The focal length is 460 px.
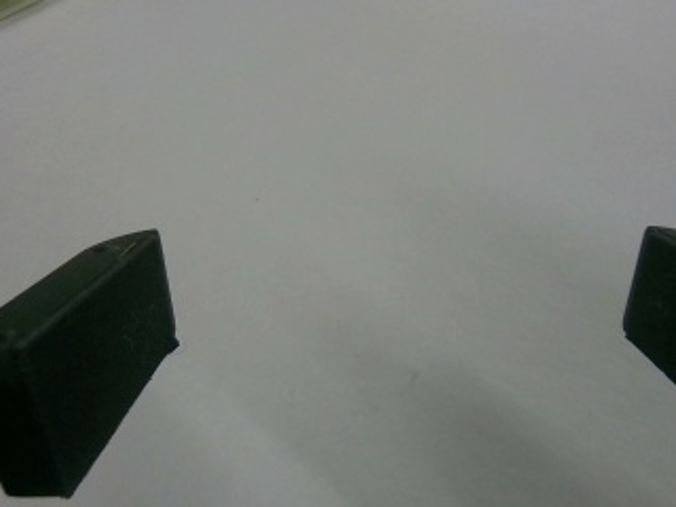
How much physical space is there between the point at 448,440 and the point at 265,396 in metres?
0.058

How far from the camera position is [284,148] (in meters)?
0.216

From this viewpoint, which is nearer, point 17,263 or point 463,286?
point 463,286

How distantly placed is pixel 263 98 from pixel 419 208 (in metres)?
0.114

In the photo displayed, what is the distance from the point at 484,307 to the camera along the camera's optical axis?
0.498 feet

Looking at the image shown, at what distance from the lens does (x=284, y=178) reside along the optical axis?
0.205 metres

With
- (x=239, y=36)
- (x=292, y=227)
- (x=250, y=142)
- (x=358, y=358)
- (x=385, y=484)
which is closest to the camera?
(x=385, y=484)

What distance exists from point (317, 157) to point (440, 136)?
0.184 feet

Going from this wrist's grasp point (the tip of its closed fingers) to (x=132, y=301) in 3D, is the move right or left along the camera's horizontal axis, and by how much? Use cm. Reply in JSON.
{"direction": "left", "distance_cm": 5.0}

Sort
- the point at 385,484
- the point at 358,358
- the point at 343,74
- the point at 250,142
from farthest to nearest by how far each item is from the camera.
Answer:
the point at 343,74, the point at 250,142, the point at 358,358, the point at 385,484

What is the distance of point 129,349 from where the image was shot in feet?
0.253

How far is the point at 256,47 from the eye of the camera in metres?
0.276

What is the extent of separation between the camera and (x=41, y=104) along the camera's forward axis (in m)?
0.270

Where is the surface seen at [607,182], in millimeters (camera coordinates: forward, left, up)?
(174, -106, 28)

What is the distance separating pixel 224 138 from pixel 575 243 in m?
0.165

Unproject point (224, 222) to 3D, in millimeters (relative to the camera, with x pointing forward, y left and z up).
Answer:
(194, 47, 13)

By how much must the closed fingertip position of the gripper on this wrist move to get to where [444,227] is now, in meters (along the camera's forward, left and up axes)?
(0.063, -0.026, 0.017)

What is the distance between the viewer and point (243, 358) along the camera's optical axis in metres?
0.155

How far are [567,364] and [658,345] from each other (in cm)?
6.0

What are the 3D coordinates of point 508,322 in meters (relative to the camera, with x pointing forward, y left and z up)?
(0.147, -0.056, -0.022)

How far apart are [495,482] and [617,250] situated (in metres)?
0.091

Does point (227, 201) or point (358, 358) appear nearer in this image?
point (358, 358)

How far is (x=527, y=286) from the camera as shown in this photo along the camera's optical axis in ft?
0.504

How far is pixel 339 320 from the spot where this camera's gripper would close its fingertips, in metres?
0.052

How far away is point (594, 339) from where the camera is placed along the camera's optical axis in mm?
139

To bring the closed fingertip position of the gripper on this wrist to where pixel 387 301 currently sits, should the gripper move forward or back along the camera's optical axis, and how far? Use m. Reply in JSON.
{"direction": "forward", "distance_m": 0.048}

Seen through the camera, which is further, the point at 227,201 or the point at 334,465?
the point at 227,201
